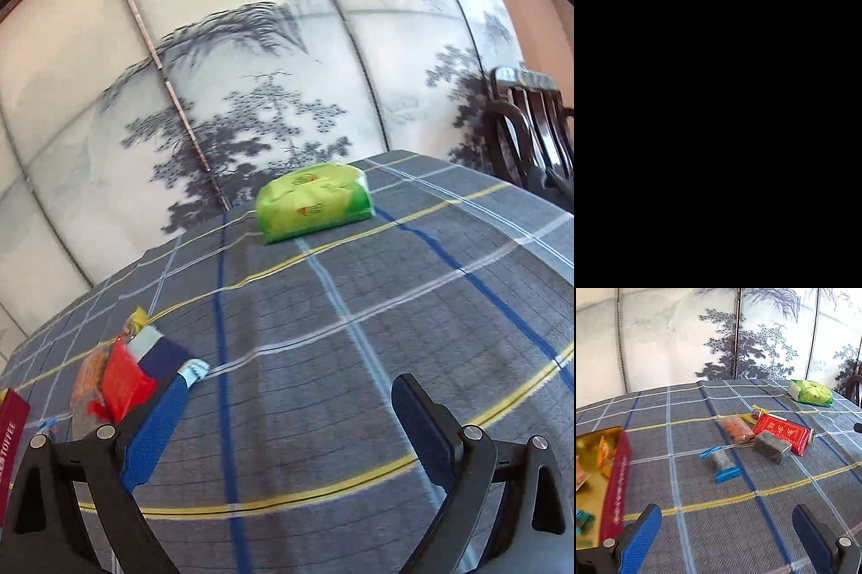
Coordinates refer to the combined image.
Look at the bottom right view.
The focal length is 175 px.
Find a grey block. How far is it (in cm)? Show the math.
Position in the image: (772, 446)
Endpoints: (765, 457), (776, 436)
Size in pixels = √((776 − 765)² + (457 − 436)²) = 24 px
Real size ≈ 4.1 cm
Depth = focal length × real size / size in pixels = 175 × 4.1 / 24 = 29.9 cm
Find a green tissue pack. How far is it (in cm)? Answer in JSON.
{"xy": [811, 392], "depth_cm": 47.2}
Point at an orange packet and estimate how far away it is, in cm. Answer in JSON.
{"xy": [735, 429], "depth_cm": 33.1}
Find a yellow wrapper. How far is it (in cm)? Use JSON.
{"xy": [755, 413], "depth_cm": 37.9}
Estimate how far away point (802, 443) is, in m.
0.310
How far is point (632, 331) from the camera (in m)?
0.488
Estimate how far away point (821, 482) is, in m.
0.256
